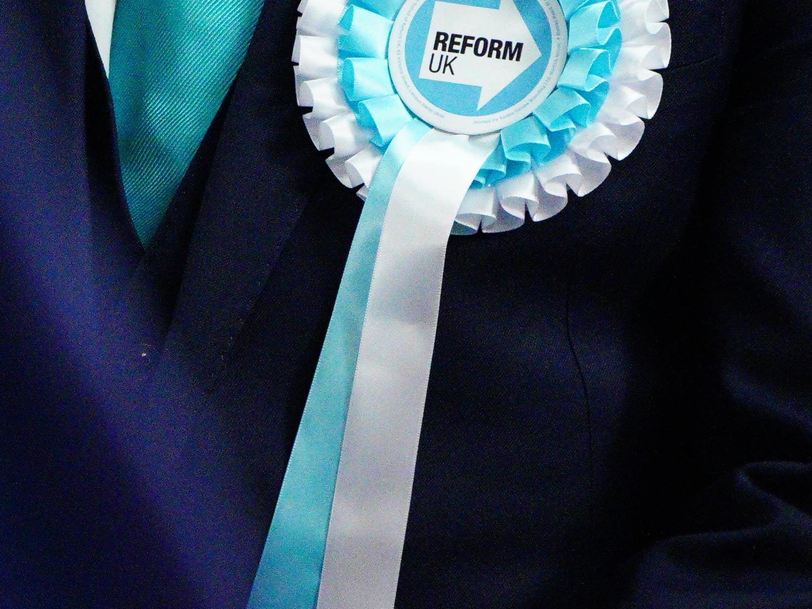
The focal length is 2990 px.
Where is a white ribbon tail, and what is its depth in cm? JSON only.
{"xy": [385, 441], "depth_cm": 91.1}
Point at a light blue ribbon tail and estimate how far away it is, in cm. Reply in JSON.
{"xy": [318, 470], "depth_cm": 91.2}
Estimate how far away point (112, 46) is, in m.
0.936
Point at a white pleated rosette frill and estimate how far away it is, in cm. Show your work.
Pixel: (624, 77)
Edge pixels: (300, 10), (667, 61)
Size in the image = √((667 − 300)² + (61 − 10)²) = 371 px
Physical size ≈ 11.2 cm
Depth = focal length × physical size ÷ size in the image = 2990 × 11.2 ÷ 371 = 90.3 cm
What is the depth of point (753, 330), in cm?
89.1
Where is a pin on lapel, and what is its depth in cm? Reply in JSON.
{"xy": [438, 149], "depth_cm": 90.9}
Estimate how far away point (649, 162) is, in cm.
90.5
